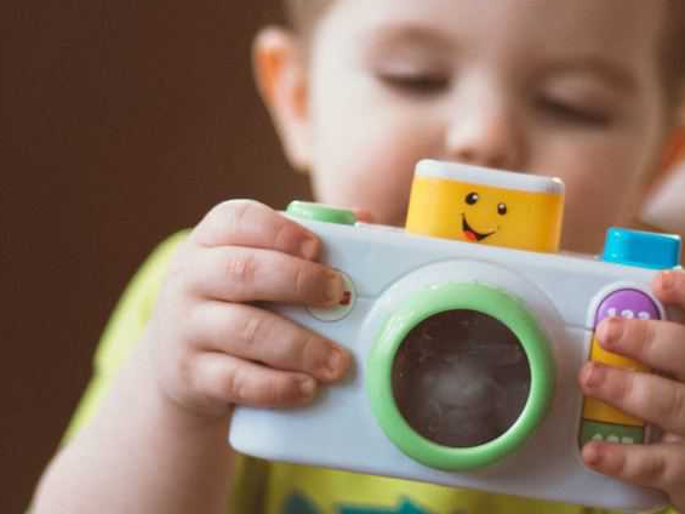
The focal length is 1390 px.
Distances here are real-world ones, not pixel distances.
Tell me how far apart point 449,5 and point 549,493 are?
247 millimetres

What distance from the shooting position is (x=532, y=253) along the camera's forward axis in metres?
0.38

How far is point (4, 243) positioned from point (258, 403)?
49 cm

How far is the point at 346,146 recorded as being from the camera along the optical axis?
0.60 m

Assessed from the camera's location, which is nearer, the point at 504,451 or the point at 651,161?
the point at 504,451

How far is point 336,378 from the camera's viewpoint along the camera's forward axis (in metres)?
0.38

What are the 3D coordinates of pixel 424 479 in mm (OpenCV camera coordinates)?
(22, 60, 375)

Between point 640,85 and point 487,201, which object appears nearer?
point 487,201

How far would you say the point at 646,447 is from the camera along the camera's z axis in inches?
15.0

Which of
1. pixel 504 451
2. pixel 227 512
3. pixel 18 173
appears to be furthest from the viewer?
pixel 18 173

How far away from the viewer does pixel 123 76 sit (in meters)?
0.88

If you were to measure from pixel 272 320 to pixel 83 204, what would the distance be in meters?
0.50

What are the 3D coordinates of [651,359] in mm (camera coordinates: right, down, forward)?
(84, 28, 377)

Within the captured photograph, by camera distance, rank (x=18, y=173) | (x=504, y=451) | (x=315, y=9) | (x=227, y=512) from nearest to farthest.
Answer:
1. (x=504, y=451)
2. (x=227, y=512)
3. (x=315, y=9)
4. (x=18, y=173)

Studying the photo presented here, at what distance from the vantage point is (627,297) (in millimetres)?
378

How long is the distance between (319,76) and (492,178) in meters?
0.27

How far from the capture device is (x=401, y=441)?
1.21ft

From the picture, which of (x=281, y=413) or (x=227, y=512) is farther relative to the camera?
(x=227, y=512)

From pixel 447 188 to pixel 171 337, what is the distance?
0.10 m

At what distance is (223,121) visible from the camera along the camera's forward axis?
92cm

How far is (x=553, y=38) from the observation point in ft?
1.83

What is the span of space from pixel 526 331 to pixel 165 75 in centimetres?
58

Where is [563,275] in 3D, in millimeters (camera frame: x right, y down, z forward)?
(60, 5, 378)
